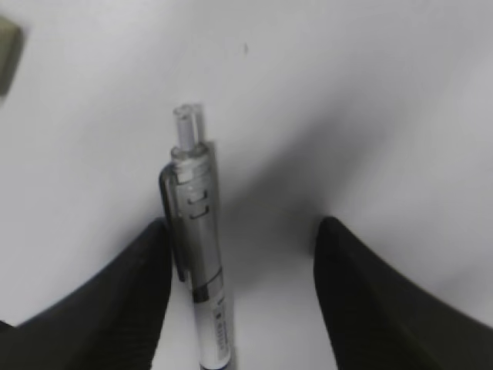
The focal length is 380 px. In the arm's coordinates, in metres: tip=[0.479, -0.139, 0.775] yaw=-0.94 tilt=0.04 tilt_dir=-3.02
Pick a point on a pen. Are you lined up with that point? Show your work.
Pen: pixel (197, 255)
Spot straight below the gripper: (244, 245)
Gap right in the picture: about -0.014 m
Gap up in the picture: about 0.004 m
Picture right, in the arm's axes = (cos(yaw), sin(yaw)) = (cos(-0.94), sin(-0.94)) = (0.590, -0.808)
Picture up, in the arm's axes = (-sin(yaw), cos(yaw)) = (0.808, 0.590)
Move = gap right * picture right + gap up * picture up = -0.014 * (0.590, -0.808) + 0.004 * (0.808, 0.590) = (-0.005, 0.014) m
New position = tip + move = (0.479, -0.139) + (-0.005, 0.014) = (0.474, -0.125) m
Length of the move = sqrt((-0.005)^2 + 0.014^2) = 0.015 m
Lined up (within 0.02 m)? 0.015 < 0.02, so yes
